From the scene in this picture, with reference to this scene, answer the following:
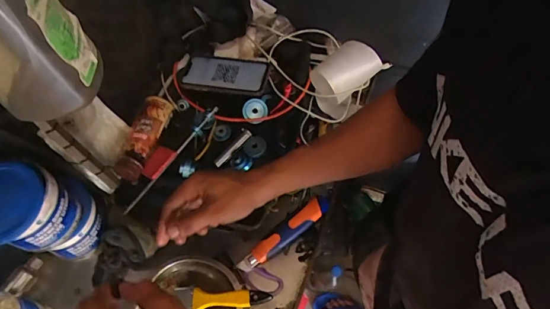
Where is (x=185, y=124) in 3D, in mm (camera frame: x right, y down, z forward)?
(-160, -54, 704)

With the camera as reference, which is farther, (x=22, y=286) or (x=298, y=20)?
(x=298, y=20)

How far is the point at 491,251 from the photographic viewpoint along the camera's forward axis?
256 millimetres

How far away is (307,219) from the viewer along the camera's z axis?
0.612m

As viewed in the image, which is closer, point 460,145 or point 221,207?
point 460,145

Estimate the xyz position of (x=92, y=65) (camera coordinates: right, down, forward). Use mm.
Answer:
(-113, -55, 244)

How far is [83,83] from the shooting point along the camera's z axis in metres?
0.236

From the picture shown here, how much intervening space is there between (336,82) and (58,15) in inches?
20.14

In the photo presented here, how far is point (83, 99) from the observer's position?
9.47 inches

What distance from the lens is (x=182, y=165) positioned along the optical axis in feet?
2.075

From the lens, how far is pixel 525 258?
0.732ft

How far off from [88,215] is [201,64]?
0.318m

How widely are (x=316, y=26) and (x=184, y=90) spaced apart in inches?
10.62

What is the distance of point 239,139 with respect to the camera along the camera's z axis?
642 mm

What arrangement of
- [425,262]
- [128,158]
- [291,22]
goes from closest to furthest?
1. [425,262]
2. [128,158]
3. [291,22]

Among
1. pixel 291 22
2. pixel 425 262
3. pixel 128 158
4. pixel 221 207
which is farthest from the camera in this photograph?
pixel 291 22

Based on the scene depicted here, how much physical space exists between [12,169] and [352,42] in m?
0.547

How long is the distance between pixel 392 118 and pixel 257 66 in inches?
11.67

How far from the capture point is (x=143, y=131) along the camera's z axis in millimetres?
631

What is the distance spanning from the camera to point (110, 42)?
0.632 meters

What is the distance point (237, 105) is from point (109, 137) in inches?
8.45

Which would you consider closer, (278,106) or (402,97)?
(402,97)

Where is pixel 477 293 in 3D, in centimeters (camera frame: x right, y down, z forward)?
(14.1, 9.7, 27.5)
